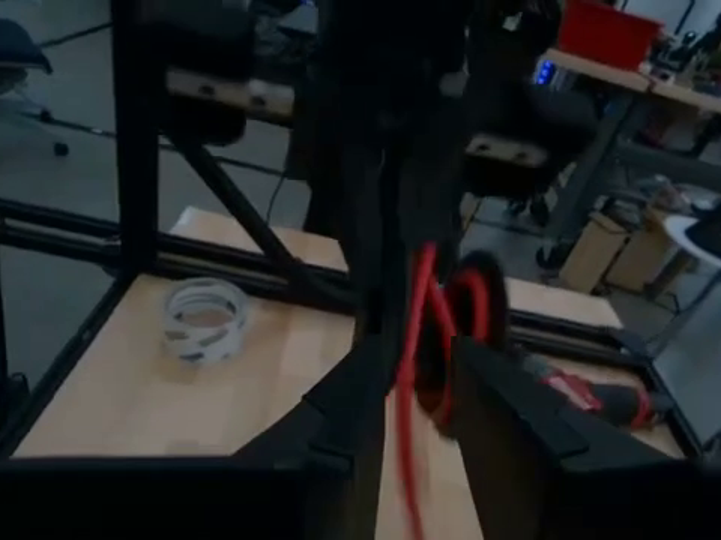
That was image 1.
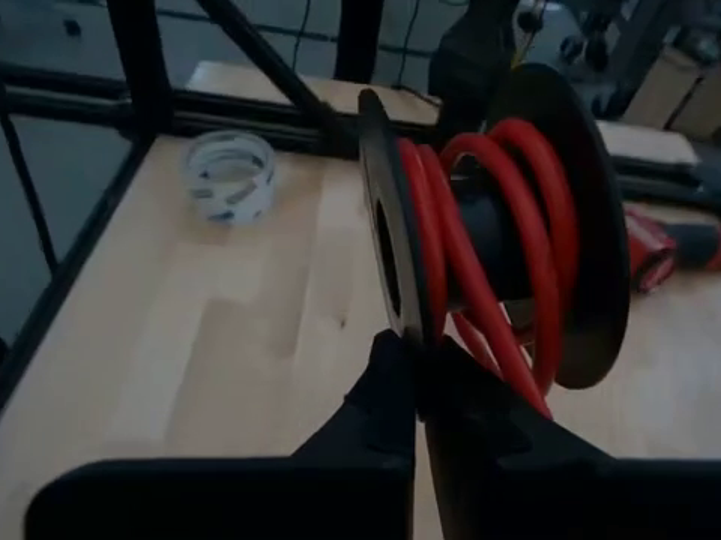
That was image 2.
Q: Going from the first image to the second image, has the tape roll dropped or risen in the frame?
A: risen
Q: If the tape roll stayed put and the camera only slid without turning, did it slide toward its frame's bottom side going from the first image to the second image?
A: yes
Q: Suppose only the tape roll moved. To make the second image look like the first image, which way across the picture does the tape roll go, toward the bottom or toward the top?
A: toward the bottom
